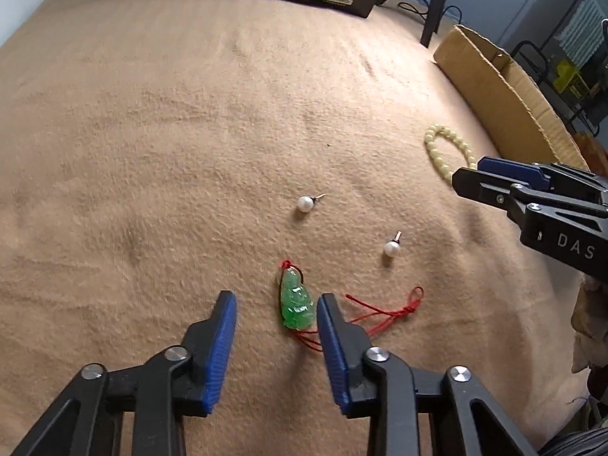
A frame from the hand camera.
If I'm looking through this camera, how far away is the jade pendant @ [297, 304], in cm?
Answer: 13.0 cm
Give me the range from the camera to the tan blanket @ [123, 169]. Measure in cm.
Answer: 14.2 cm
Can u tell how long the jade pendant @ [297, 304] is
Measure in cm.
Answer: 3.0 cm
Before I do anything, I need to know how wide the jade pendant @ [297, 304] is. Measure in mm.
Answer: 15 mm
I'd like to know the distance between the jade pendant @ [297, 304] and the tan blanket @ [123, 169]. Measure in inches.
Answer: 4.7 in
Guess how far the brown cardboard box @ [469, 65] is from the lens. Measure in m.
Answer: 0.222 m
